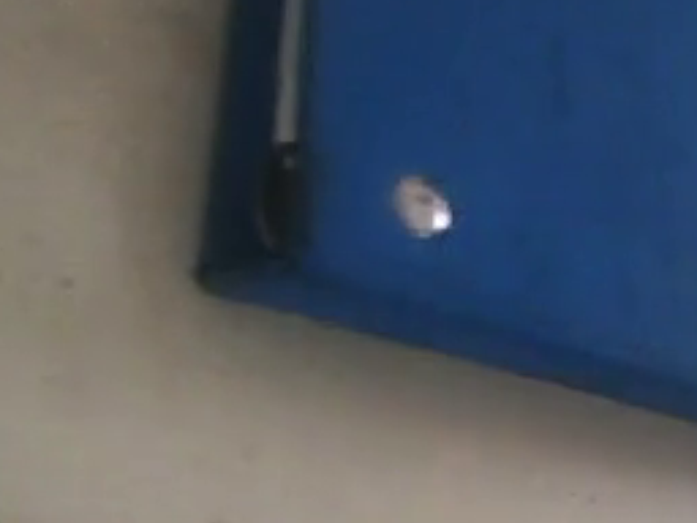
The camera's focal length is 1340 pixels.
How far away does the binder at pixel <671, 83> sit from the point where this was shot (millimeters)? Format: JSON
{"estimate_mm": 203}
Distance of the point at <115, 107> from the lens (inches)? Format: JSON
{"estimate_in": 7}
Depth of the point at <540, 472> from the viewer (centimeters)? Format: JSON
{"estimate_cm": 20}
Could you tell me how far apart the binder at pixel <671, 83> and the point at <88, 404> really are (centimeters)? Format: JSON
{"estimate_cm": 10}
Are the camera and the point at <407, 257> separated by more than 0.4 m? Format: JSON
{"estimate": false}
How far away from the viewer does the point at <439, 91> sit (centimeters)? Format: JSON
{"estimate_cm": 17}
